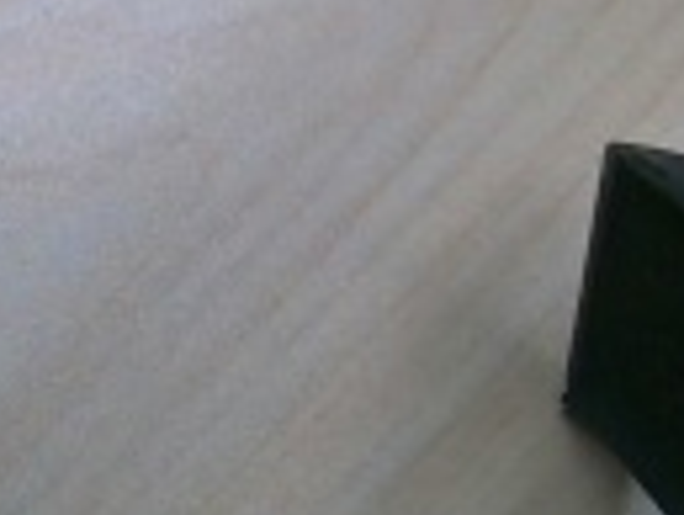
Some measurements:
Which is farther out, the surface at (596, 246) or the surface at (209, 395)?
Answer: The surface at (209, 395).
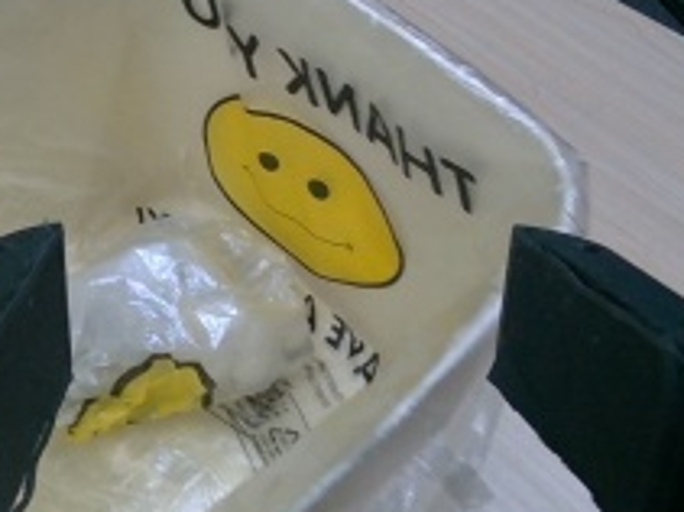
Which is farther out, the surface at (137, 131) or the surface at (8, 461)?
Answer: The surface at (137, 131).
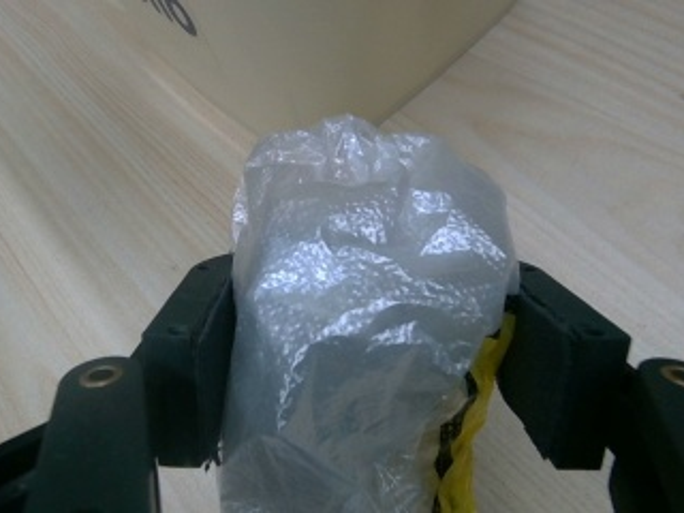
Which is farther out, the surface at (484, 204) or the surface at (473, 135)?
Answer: The surface at (473, 135).
